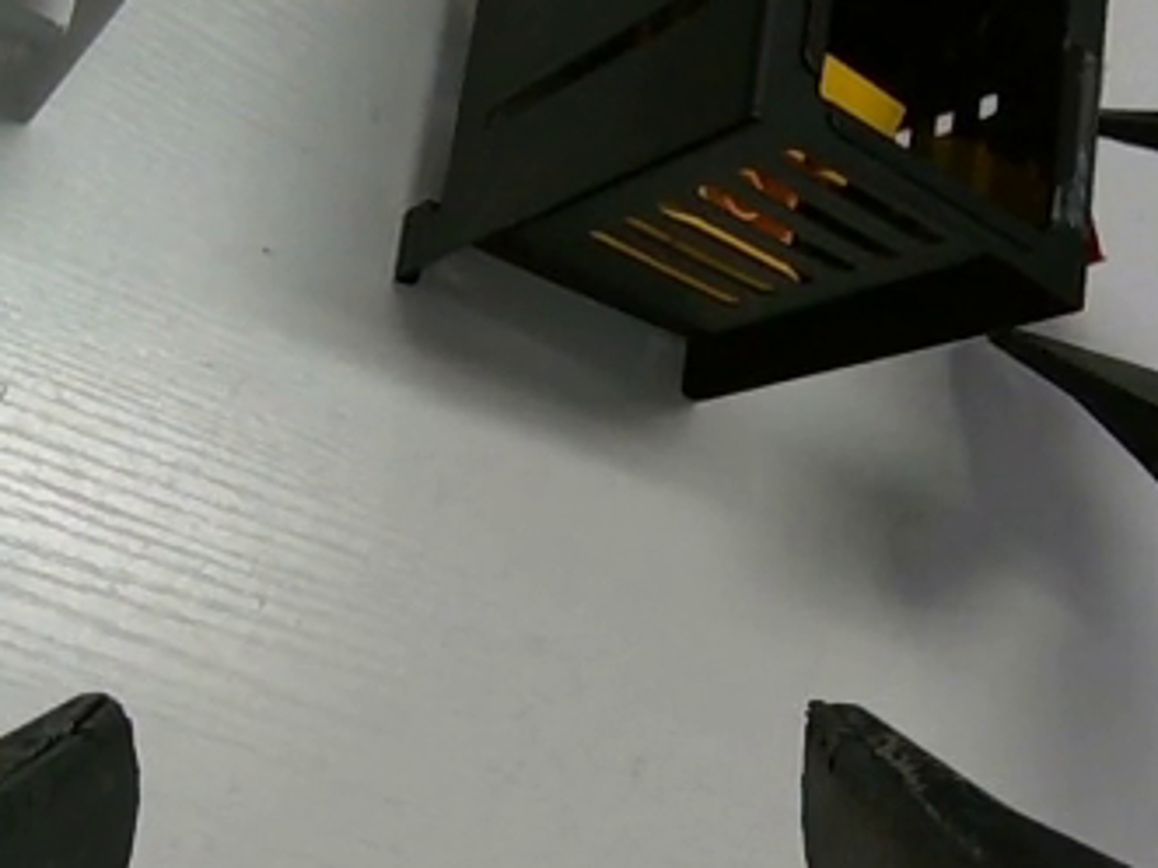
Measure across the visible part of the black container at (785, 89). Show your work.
Real span ≈ 14.8 cm
Edge pixels: (477, 29), (1098, 75)
Span in pixels = √((1098 − 477)² + (75 − 29)²) = 623 px
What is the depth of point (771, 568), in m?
0.427
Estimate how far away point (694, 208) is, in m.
0.308
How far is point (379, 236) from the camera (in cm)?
35.4
